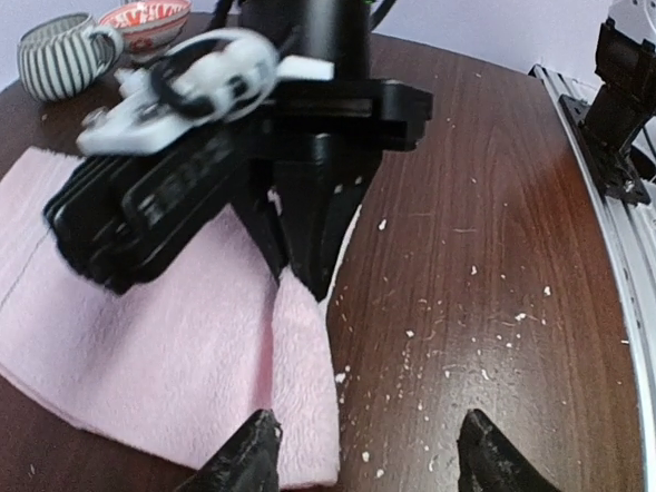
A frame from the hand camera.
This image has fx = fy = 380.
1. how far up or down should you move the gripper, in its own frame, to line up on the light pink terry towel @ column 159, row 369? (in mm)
31 mm down
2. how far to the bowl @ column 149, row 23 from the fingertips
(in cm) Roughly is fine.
about 41 cm
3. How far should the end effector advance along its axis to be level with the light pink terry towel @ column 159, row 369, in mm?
about 46 mm
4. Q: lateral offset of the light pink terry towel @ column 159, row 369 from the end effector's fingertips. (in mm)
96 mm left
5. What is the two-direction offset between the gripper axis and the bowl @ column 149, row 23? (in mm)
224 mm left, 162 mm up
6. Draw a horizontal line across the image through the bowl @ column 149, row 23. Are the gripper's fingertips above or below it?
below
